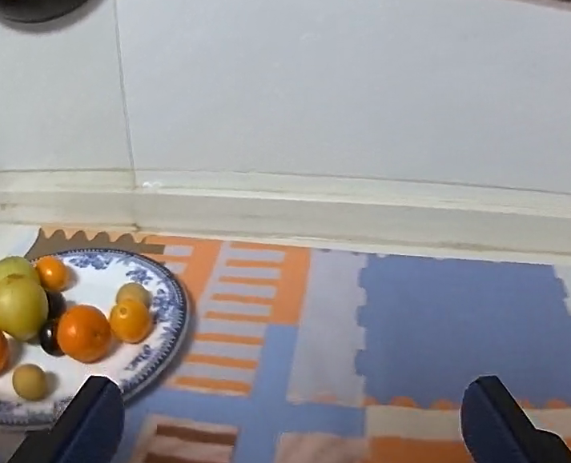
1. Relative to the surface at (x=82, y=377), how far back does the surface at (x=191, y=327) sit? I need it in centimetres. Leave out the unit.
5.5
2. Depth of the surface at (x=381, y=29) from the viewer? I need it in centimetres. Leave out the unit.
40.0
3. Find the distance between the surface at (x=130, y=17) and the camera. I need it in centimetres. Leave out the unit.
42.0
